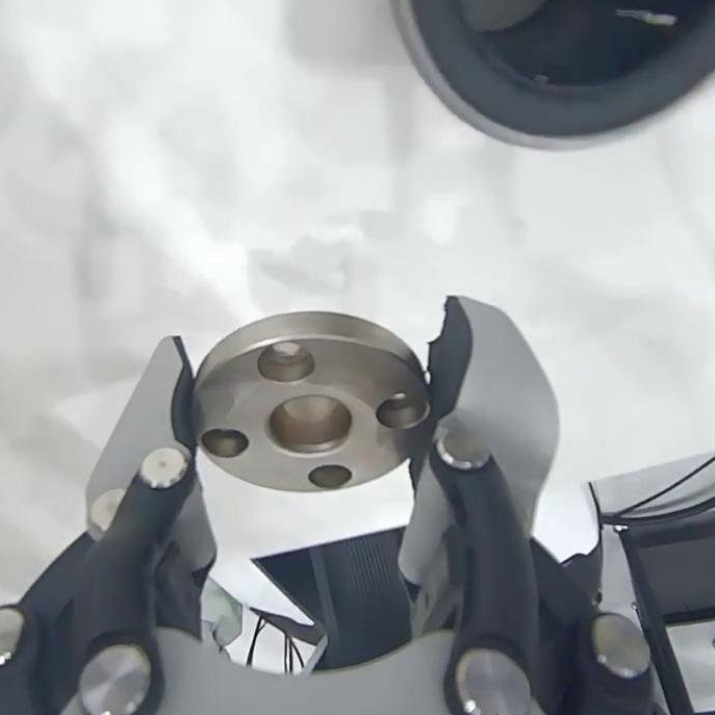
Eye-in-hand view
**Question:** Looking at the round metal flange near (305, 403), how wide is it in meters? Reply in plain English.
**Answer:** Around 0.051 m across.

**Question:** How far is the round metal flange near (305, 403) from where the picture was taken in meters? Reply in plain English.
**Answer:** It's roughly 0.119 m from the lens.

